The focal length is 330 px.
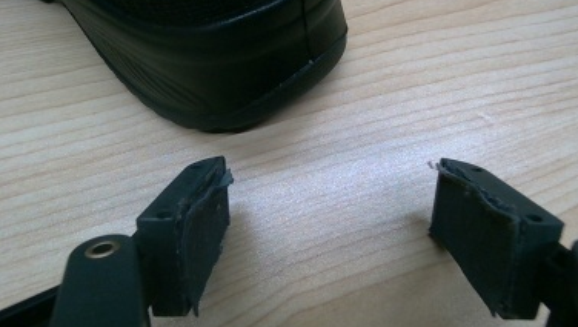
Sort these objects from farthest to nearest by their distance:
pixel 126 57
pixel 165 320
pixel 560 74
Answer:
pixel 560 74
pixel 126 57
pixel 165 320

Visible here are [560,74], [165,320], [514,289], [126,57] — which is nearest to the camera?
[514,289]

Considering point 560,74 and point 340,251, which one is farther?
point 560,74

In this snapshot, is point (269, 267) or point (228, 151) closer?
point (269, 267)

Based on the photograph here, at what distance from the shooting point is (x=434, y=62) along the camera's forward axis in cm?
14.1

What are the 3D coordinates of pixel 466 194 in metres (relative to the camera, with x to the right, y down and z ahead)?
(0.041, 0.007, 0.076)

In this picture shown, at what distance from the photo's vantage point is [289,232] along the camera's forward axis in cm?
10.6

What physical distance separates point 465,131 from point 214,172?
0.10 metres

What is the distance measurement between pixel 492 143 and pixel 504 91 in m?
0.03

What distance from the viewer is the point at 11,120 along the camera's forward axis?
0.13 meters

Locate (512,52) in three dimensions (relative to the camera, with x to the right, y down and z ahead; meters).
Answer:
(0.099, -0.049, 0.143)

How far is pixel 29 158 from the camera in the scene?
121 millimetres

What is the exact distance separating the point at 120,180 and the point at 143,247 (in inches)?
2.35

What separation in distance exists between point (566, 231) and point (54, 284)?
0.523 ft

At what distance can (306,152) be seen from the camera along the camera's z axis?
4.73 inches

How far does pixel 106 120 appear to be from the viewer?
129 millimetres

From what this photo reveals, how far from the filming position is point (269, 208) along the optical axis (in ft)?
0.36

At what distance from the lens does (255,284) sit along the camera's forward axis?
98 mm

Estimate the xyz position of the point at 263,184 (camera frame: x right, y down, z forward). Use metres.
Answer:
(-0.009, 0.007, 0.114)

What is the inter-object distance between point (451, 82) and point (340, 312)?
101 mm

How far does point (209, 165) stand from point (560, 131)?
12.9cm

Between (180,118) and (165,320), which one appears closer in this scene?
(165,320)

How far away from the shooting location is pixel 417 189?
0.367 ft
